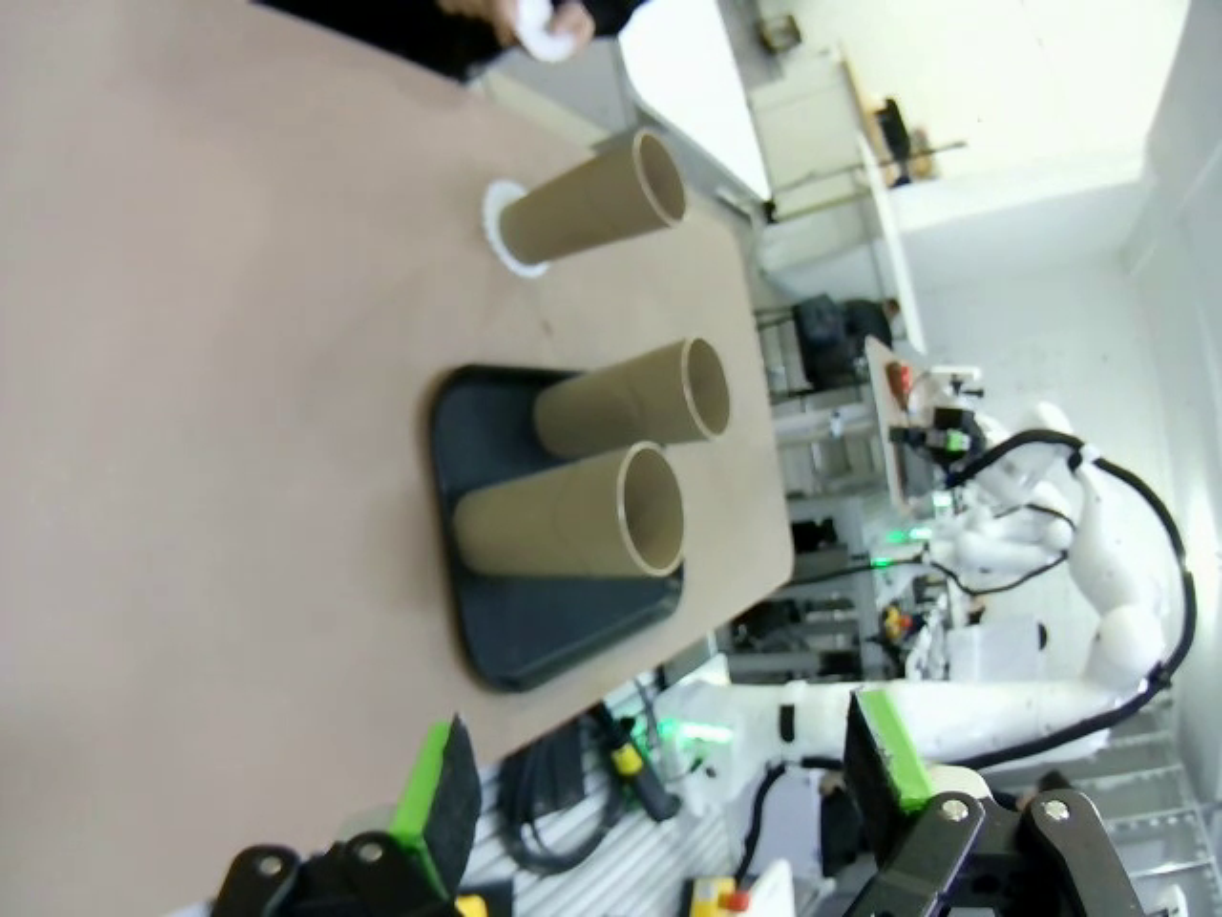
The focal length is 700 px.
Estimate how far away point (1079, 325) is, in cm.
392.6
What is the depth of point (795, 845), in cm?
212.7
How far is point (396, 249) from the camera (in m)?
0.501
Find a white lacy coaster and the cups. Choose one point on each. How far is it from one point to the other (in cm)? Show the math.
White lacy coaster: at (495, 203), depth ≈ 61.0 cm
Cups: at (568, 520), depth ≈ 43.6 cm
Difference across the image ≈ 29.0 cm
Depth difference = 61.0 - 43.6 = 17.4 cm
Total distance = sqrt(difference across the image^2 + depth difference^2) = sqrt(29.0^2 + 17.4^2) = 33.8 cm
